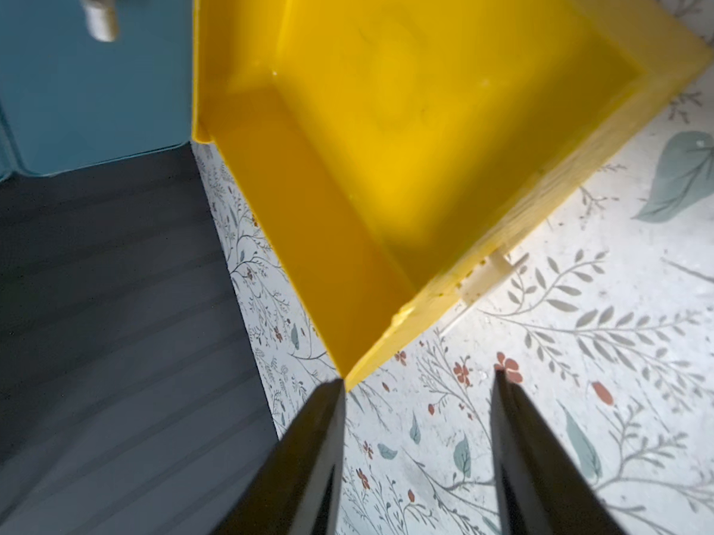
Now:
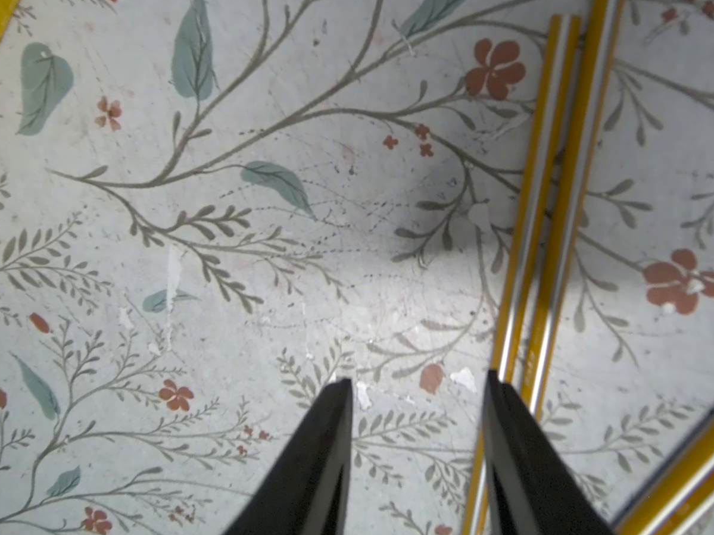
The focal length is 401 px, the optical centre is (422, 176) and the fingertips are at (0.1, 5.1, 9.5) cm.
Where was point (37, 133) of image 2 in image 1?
[662, 222]
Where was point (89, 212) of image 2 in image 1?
[713, 316]
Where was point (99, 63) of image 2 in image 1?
out of view
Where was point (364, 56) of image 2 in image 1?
out of view
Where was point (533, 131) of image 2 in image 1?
out of view
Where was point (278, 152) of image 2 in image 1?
out of view
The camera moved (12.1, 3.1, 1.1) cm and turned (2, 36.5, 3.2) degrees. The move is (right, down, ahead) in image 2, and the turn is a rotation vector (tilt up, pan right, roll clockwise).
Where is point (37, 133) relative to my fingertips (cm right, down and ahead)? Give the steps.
In image 1: (662, 222)
Lens distortion: small
Without the rotation = (662, 222) rotated by (-2, -36.5, -3.2) degrees = (385, 224)
Parallax in x = 385 − 37 = 348 px
Pixels from centre = 385 − 422 = -37 px
Depth = (focal length × move right − pixels from centre × move ahead) ÷ parallax = (401 × 12.1 − (-37) × 1.1) ÷ 348 = (4852.1 − (-40.7)) ÷ 348 = 4892.8 ÷ 348 = 14.1 cm
Right of the camera = (x − centre x) × depth ÷ focal length = (37 − 422) × 14.1 ÷ 401 = -13.5 cm
Down from the camera = (y − centre y) × depth ÷ focal length = (133 − 176) × 14.1 ÷ 401 = -1.5 cm
Offset = (right, down, depth) − fingertips = (-13.5, -1.5, 14.1) − (0.1, 5.1, 9.5) = (-13.6, -6.6, 4.6) cm
Would closing now pinch that exact spot? no
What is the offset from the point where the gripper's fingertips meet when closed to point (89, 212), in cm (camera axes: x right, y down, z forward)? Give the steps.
In image 1: (713, 316)
Lens distortion: small
Without the rotation = (713, 316) rotated by (-2, -36.5, -3.2) degrees = (426, 296)
Parallax in x = 426 − 89 = 337 px
Pixels from centre = 426 − 422 = 4 px
Depth = (focal length × move right − pixels from centre × move ahead) ÷ parallax = (401 × 12.1 − 4 × 1.1) ÷ 337 = (4852.1 − 4.4) ÷ 337 = 4847.7 ÷ 337 = 14.4 cm
Right of the camera = (x − centre x) × depth ÷ focal length = (89 − 422) × 14.4 ÷ 401 = -12.0 cm
Down from the camera = (y − centre y) × depth ÷ focal length = (212 − 176) × 14.4 ÷ 401 = 1.3 cm
Offset = (right, down, depth) − fingertips = (-12.0, 1.3, 14.4) − (0.1, 5.1, 9.5) = (-12.1, -3.8, 4.9) cm
Would closing now pinch that exact spot? no
